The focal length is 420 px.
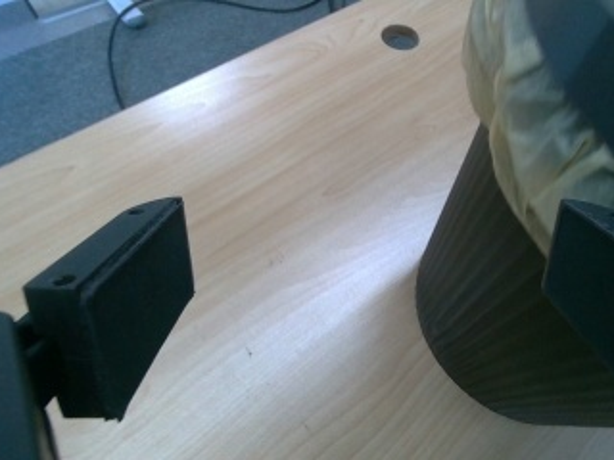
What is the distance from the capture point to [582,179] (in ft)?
0.361

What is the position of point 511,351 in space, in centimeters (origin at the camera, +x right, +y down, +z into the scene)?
(11.0, 6.6, 21.4)

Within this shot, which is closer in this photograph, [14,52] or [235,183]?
[235,183]

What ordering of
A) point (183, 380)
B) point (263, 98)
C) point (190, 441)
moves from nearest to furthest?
point (190, 441)
point (183, 380)
point (263, 98)

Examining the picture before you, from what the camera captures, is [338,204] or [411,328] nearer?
[411,328]

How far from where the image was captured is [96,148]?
43.1 centimetres

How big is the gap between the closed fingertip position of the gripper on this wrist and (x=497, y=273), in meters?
0.106

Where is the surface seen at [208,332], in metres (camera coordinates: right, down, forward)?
(-0.079, 0.083, 0.344)

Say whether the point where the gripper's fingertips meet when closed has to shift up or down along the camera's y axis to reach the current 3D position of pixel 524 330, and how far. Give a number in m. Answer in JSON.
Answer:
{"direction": "down", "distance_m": 0.042}

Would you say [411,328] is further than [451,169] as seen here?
No

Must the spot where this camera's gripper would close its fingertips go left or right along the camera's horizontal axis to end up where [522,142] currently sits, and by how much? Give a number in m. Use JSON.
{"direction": "right", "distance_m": 0.048}

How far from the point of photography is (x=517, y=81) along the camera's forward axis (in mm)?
125

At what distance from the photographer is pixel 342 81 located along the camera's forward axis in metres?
0.478

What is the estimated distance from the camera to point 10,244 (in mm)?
382

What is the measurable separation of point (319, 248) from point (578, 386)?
0.763 ft

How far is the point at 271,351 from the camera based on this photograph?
13.23 inches

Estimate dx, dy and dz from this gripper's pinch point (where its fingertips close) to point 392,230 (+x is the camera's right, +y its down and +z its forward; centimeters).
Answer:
(6.0, -0.6, 27.5)

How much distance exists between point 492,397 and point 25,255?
1.297 feet

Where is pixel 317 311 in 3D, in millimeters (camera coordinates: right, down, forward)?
(10, 69, 351)

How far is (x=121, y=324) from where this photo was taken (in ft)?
0.244

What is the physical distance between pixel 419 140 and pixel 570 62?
343 mm

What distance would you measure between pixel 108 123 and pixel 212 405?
304mm

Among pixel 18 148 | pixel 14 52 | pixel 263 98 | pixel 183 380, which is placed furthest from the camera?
pixel 14 52

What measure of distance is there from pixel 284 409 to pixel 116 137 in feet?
1.032

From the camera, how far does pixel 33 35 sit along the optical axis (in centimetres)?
141.0

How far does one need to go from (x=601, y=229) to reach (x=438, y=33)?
1.729 feet

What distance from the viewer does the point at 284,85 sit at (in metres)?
0.474
